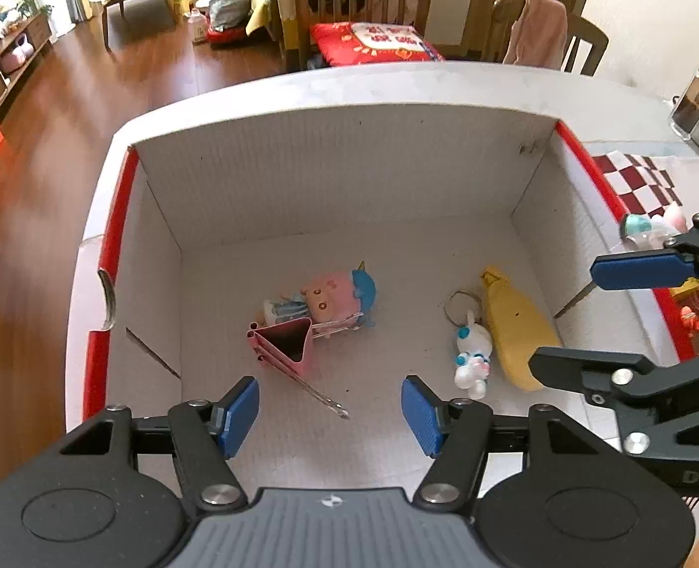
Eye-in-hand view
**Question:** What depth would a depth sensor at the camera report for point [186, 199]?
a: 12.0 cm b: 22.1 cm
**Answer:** b: 22.1 cm

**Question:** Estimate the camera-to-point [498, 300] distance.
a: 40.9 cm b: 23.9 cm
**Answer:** b: 23.9 cm

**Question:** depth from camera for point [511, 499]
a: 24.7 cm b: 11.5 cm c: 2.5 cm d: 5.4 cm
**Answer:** d: 5.4 cm

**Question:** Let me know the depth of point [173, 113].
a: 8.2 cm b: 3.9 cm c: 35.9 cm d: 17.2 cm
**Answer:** c: 35.9 cm

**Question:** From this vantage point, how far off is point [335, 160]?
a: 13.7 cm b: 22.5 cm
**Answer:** b: 22.5 cm

